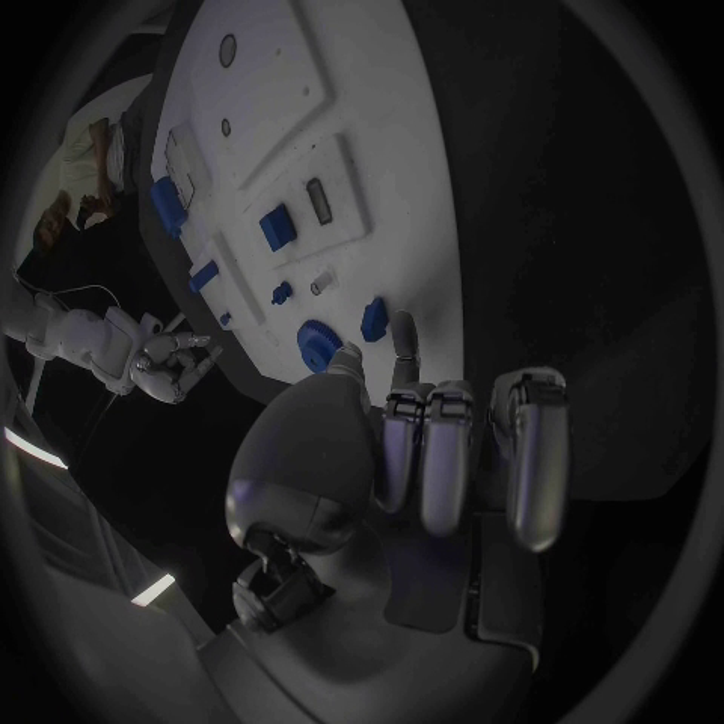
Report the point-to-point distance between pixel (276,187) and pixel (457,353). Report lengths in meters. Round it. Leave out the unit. 0.16
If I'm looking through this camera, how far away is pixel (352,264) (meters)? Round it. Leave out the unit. 0.14
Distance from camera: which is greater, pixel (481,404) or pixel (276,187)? pixel (481,404)
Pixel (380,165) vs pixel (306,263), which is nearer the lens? pixel (380,165)
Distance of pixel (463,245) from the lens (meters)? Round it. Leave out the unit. 0.10
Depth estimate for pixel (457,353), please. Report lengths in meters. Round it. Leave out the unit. 0.15
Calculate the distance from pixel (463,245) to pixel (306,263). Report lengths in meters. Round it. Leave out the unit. 0.12
